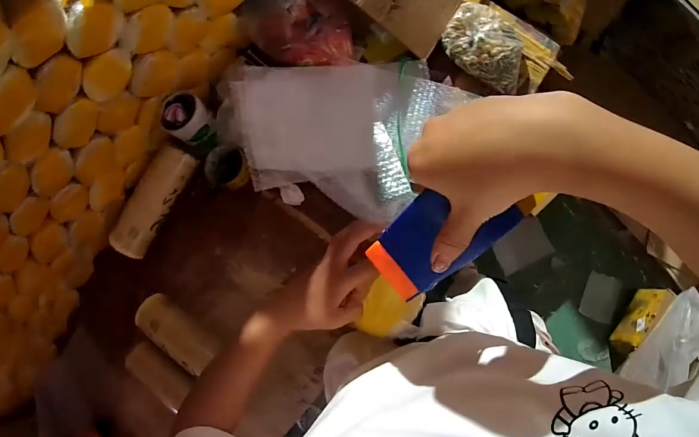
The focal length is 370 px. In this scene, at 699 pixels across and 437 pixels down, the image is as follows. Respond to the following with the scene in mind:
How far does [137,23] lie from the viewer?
16.58 inches

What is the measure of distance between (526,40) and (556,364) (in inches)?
26.24

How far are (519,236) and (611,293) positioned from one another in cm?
52.5

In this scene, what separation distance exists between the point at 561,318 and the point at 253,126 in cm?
129.7

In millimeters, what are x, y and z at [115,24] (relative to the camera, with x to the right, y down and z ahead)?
(-331, -281, 388)

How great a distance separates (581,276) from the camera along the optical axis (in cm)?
124.9

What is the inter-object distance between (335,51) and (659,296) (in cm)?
139.6

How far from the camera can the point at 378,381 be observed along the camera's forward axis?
328mm

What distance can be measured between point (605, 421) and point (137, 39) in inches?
27.01

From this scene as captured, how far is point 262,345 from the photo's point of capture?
1.156 ft

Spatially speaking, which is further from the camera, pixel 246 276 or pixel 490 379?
pixel 246 276

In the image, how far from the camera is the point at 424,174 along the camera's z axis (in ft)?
0.67

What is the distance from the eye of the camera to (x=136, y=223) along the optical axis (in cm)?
63.9

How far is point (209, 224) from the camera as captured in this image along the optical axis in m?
0.68

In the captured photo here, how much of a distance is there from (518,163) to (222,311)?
0.64 meters

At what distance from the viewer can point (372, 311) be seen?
369 mm

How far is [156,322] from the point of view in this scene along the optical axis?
59.8cm

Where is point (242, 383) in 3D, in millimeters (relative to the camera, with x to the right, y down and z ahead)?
(-113, 174, 347)

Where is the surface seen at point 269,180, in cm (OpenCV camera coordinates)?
(-13.2, -6.4, 59.8)
